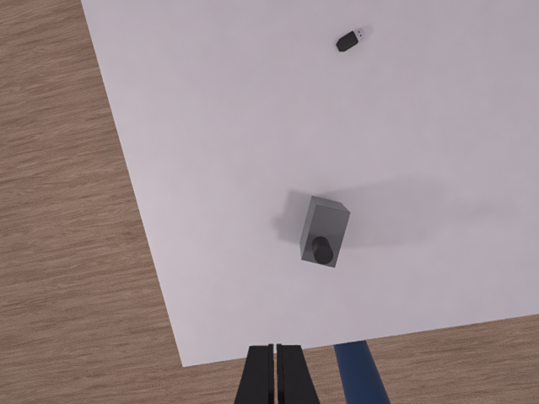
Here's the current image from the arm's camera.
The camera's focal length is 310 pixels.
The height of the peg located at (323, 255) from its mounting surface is 1.6 in.
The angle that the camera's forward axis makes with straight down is 10 degrees.
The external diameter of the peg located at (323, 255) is 0.9 in.
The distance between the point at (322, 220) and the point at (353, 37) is 9.6 in.
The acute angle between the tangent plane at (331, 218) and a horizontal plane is 0 degrees.
